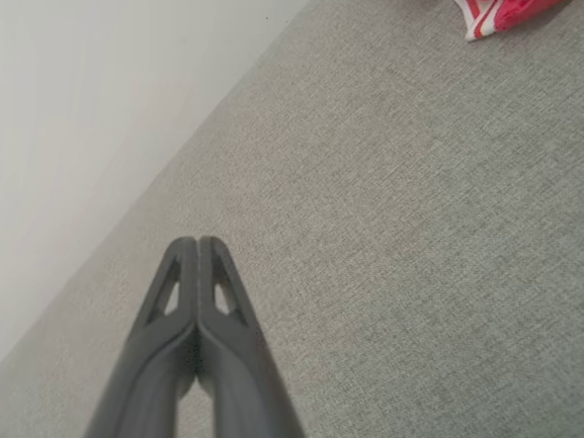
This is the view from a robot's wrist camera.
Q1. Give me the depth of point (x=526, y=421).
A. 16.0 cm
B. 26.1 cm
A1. A

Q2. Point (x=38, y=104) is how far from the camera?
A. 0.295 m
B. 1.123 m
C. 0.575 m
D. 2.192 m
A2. C

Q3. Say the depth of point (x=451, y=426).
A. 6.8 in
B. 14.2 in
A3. A

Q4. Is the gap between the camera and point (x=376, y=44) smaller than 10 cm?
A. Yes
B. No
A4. B

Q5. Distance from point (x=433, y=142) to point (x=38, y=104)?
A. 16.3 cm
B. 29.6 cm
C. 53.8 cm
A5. C

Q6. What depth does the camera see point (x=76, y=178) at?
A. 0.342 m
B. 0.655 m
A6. B

